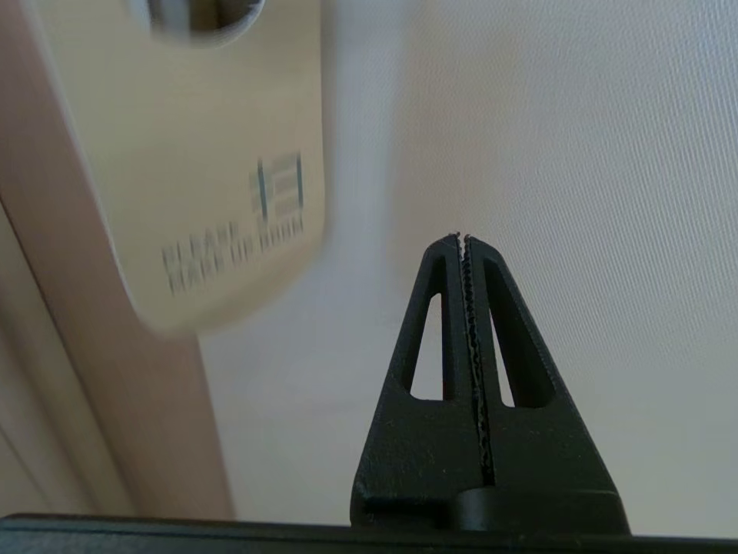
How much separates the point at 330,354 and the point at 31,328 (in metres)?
0.481

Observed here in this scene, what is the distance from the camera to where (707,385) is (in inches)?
7.79

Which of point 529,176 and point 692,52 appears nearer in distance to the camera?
point 692,52

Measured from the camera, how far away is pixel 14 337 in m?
0.602

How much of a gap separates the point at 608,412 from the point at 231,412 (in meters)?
0.310

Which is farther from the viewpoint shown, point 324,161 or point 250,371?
point 250,371

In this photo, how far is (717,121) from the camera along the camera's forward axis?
155mm

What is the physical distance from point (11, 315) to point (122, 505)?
416 millimetres

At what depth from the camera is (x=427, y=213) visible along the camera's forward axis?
0.767ft

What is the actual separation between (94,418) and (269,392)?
49.9 centimetres

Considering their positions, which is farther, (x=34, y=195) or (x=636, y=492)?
(x=34, y=195)

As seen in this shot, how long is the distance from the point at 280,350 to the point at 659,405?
23.6cm

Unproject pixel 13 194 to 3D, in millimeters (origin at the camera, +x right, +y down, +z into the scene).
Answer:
(-368, -86, 546)

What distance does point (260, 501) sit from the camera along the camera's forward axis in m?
0.487

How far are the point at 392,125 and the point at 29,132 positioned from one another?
1.335ft

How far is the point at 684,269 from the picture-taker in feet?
0.597

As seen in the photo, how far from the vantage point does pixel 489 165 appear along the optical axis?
0.206 metres

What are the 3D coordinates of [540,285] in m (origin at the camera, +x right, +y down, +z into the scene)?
(0.079, 0.004, 0.219)

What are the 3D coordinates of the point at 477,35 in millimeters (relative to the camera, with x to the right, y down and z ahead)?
(42, -91, 184)

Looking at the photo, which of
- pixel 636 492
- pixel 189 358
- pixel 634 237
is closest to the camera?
pixel 634 237

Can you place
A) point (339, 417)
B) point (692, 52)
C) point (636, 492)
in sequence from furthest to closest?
1. point (339, 417)
2. point (636, 492)
3. point (692, 52)

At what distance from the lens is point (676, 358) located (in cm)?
20.0

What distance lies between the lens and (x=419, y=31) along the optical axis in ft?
0.639
